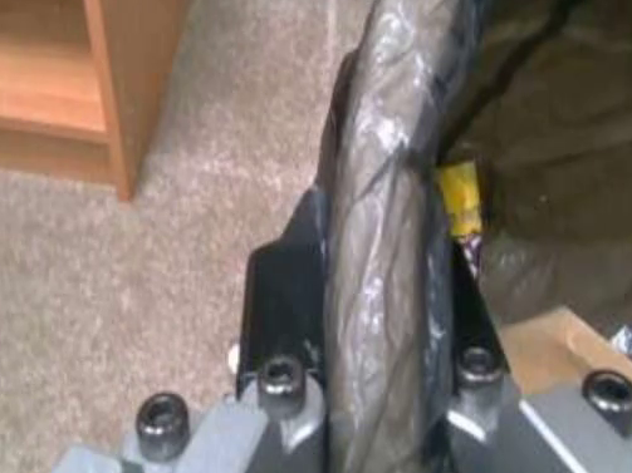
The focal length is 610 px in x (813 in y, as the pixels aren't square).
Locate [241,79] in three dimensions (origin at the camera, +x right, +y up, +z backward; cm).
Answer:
(-8.6, 13.7, -71.7)

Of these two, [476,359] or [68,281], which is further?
[68,281]

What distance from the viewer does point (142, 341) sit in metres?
0.547

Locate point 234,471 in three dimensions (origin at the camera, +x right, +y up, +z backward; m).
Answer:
(-0.011, -0.023, -0.082)

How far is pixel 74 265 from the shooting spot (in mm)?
579

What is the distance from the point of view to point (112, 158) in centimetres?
58.3

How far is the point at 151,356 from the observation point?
539 millimetres

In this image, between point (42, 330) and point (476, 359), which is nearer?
point (476, 359)

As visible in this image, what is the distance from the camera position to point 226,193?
0.631m

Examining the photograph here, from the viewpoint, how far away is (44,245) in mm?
587

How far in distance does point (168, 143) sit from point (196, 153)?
32 millimetres

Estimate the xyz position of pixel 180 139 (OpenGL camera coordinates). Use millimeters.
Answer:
(-146, 78, -663)

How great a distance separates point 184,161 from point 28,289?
180 mm

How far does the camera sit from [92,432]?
50.3cm

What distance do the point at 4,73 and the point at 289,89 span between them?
0.988 feet

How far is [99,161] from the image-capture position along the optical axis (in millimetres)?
620

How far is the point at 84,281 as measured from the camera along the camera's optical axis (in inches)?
22.51

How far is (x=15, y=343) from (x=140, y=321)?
108 mm

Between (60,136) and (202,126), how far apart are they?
154mm

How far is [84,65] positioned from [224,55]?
173mm
